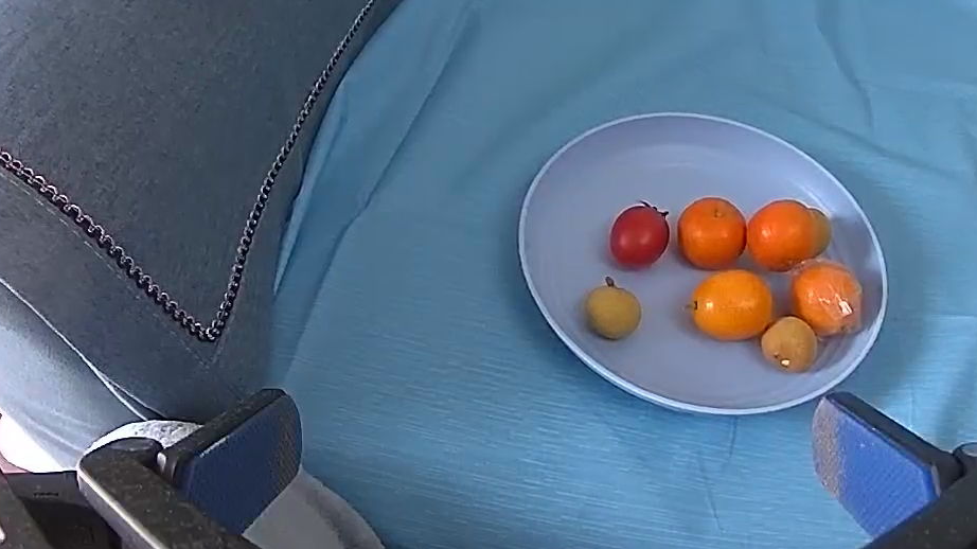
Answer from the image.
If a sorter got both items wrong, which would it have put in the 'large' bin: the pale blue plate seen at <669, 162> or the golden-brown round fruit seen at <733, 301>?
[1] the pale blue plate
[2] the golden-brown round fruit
2
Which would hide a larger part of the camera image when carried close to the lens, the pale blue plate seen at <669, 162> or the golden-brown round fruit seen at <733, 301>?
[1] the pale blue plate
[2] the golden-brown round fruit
1
